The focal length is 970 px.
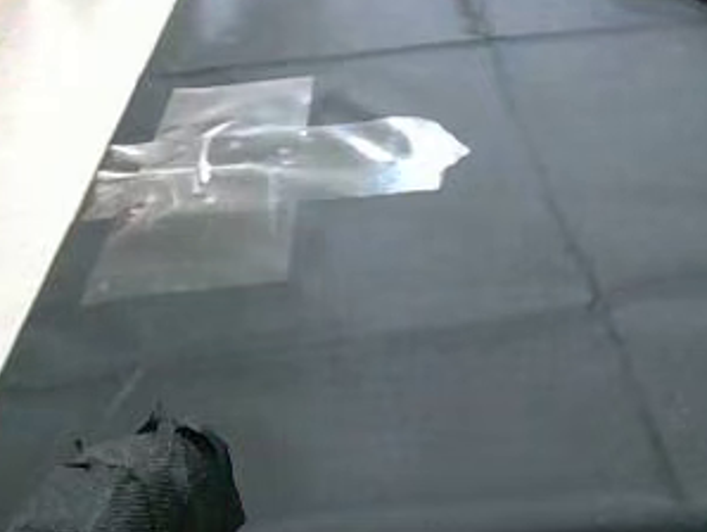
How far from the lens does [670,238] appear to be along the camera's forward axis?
0.274m

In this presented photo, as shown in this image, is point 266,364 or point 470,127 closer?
point 266,364

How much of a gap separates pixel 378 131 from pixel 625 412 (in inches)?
6.92

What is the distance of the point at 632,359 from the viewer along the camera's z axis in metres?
0.228

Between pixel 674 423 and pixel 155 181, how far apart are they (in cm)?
20.8

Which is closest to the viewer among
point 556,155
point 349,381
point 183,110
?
point 349,381

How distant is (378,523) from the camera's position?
0.195m

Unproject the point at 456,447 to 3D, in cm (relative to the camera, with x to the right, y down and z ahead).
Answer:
(2.3, 4.0, 21.2)

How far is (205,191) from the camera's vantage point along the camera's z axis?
33.8 cm

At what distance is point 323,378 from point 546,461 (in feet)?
0.208

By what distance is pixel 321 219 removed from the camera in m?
0.311

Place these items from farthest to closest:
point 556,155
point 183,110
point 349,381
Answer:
point 183,110
point 556,155
point 349,381

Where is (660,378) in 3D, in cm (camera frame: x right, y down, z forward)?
(7.3, 2.7, 22.2)

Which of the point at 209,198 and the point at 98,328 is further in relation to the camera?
the point at 209,198

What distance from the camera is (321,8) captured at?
1.579 ft

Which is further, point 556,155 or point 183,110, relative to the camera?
point 183,110

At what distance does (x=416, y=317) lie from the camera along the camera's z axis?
259 mm

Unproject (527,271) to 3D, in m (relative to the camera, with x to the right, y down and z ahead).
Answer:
(0.049, 0.002, 0.270)

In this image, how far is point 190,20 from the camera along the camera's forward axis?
492 mm

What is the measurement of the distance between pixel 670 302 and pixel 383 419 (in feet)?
0.274

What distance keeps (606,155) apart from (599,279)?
0.076m

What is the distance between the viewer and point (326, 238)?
301mm

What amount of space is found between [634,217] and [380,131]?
10.9 cm
